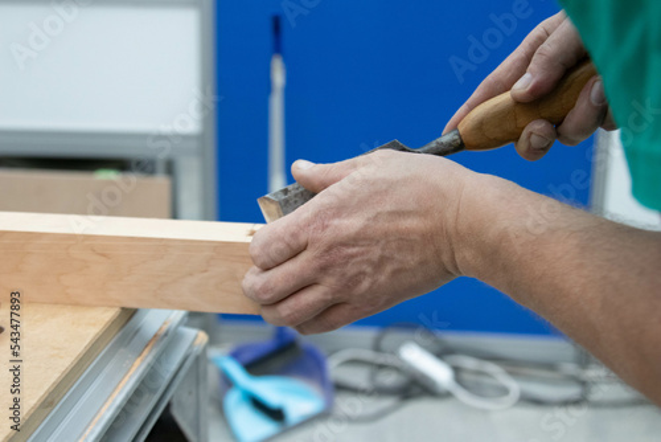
- the wood chisel camera distance (meters): 0.669
